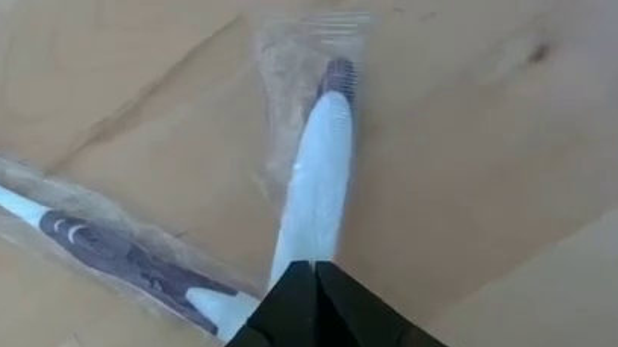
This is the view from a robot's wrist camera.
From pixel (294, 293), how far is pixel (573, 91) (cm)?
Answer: roughly 8.2 cm
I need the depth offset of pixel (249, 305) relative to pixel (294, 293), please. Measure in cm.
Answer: Estimated 3.9 cm.
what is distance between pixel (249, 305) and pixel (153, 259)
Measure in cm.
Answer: It comes to 3.0 cm.
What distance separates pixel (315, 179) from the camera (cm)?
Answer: It's roughly 12.4 cm from the lens.
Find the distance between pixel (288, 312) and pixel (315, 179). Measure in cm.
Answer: Just about 5.1 cm.
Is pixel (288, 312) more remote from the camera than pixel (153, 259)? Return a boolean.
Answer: False
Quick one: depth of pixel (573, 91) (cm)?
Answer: It's about 12.0 cm away.
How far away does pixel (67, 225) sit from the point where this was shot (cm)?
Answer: I'd estimate 13.5 cm.
